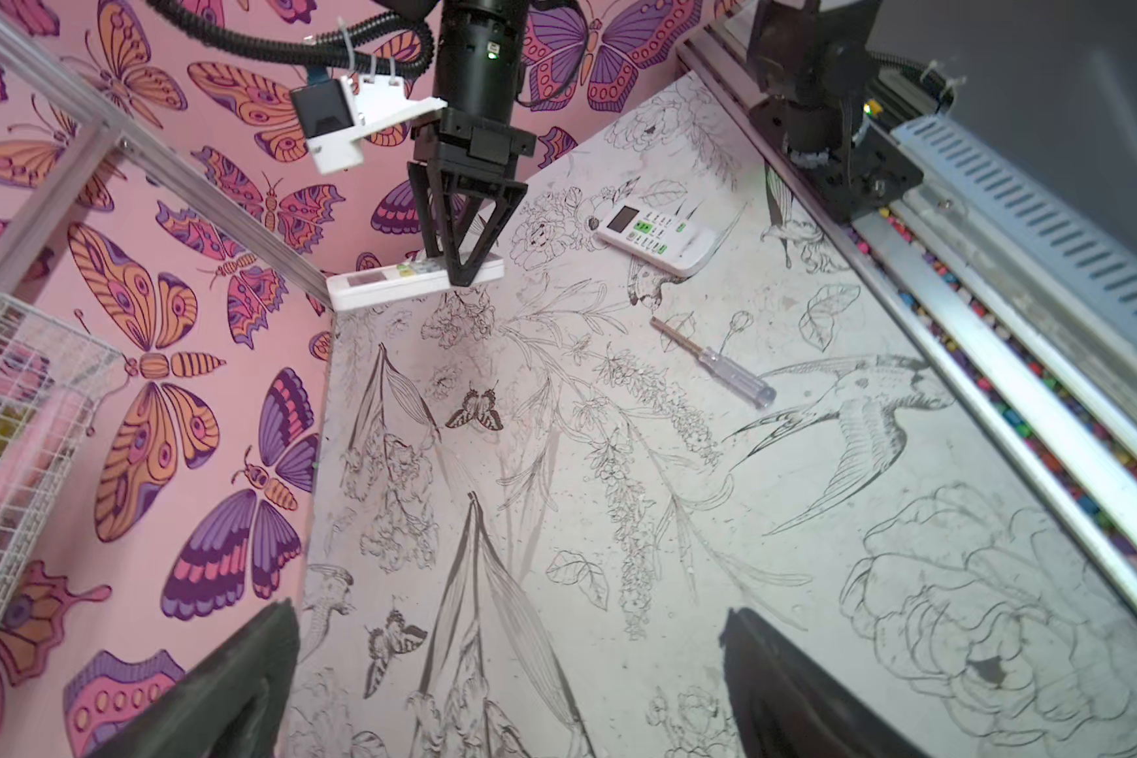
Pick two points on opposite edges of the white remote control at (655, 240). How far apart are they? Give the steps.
Physical size ~ 6.0 cm
Edge pixels: (648, 261), (666, 213)
Size in pixels = sqrt((666 - 648)**2 + (261 - 213)**2) = 51 px
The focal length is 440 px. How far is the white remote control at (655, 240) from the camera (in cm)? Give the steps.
Depth = focal length * physical size / size in pixels = 440 * 6.0 / 51 = 51.8 cm
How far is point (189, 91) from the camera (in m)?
0.624
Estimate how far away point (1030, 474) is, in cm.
28.7
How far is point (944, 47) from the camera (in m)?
0.434
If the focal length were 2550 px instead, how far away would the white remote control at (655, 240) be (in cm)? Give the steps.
Depth = focal length * physical size / size in pixels = 2550 * 6.0 / 51 = 300.0 cm
